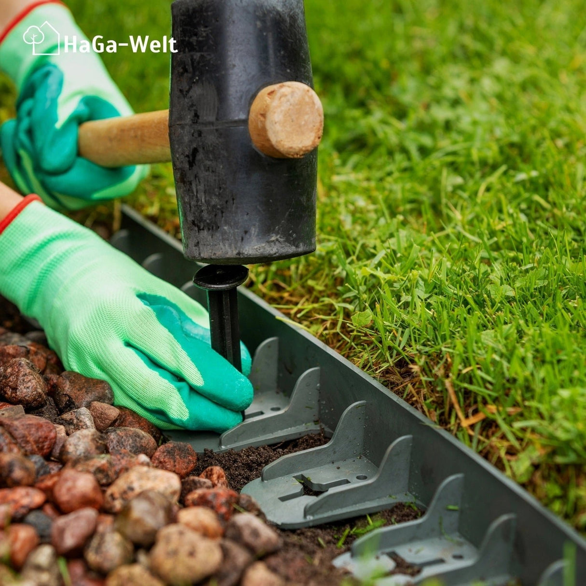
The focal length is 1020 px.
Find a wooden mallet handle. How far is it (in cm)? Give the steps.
Position in the image: (267, 129)
Edges: (77, 146), (322, 115)
Size in the image = √((322 − 77)² + (146 − 115)²) = 247 px
Real size ≈ 12.1 cm
Distance from the camera = focal length × real size ÷ size in the image = 1020 × 12.1 ÷ 247 = 50.0 cm
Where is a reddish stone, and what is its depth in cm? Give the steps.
Position in the image: (80, 391)
Edges: (54, 391), (112, 391)
Size in the image = 112 − 54 = 58 px
Real size ≈ 3.3 cm
Distance from the camera = focal length × real size ÷ size in the image = 1020 × 3.3 ÷ 58 = 58.0 cm
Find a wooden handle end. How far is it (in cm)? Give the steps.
Position in the image: (286, 120)
Edges: (272, 156), (301, 83)
Size in the image = √((301 − 272)² + (156 − 83)²) = 79 px
Real size ≈ 3.8 cm
Distance from the camera = focal length × real size ÷ size in the image = 1020 × 3.8 ÷ 79 = 49.1 cm
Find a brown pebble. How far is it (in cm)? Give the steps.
Position in the image: (140, 484)
Edges: (104, 495), (178, 477)
Size in the image = √((178 − 104)² + (495 − 477)²) = 76 px
Real size ≈ 3.7 cm
Distance from the camera = focal length × real size ÷ size in the image = 1020 × 3.7 ÷ 76 = 49.7 cm
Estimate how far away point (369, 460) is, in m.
0.549
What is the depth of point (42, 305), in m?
0.623
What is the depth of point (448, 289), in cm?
56.3
